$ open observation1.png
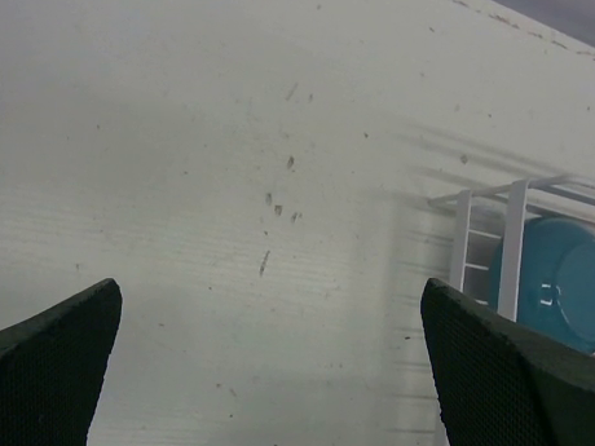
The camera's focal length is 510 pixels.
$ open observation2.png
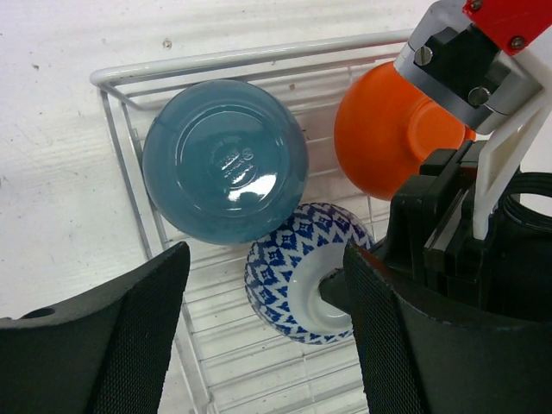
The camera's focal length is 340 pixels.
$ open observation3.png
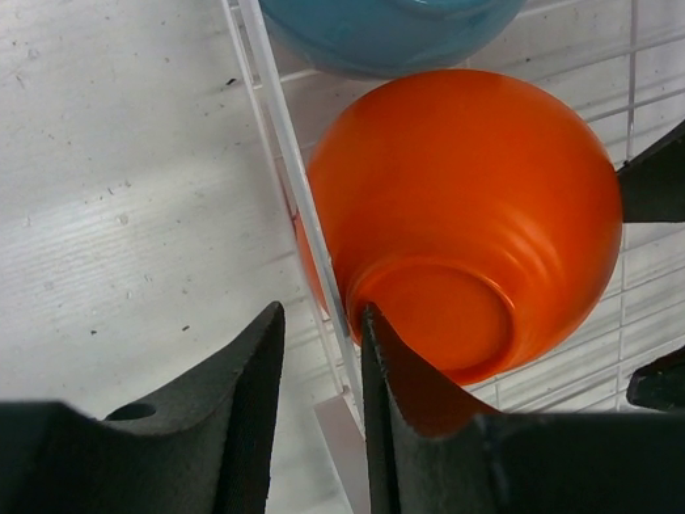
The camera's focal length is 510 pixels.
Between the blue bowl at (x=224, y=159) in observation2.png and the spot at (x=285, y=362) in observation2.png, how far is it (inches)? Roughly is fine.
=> Roughly 9 in.
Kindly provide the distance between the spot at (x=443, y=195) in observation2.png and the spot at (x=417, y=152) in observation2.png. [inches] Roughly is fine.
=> Best guess: 4 in.
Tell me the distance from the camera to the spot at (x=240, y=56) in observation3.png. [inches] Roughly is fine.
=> I'd say 8 in.
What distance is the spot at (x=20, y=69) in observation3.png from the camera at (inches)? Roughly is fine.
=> 8 in.
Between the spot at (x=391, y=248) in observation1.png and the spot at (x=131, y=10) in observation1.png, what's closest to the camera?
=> The spot at (x=131, y=10) in observation1.png, I think.
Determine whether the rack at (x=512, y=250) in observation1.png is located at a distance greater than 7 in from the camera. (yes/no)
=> yes
